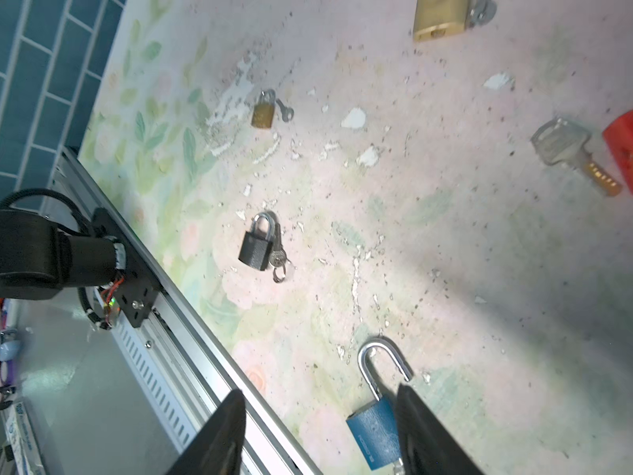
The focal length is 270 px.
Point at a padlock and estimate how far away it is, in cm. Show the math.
Pixel: (256, 249)
Edges: (244, 235), (273, 244)
Size in pixels = sqrt((273 - 244)^2 + (244 - 235)^2) = 30 px
Real size: about 3.1 cm
Distance from the camera = focal length * real size / size in pixels = 270 * 3.1 / 30 = 27.9 cm
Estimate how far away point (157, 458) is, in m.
0.328
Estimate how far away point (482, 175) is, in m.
0.180
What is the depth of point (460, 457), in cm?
6.4
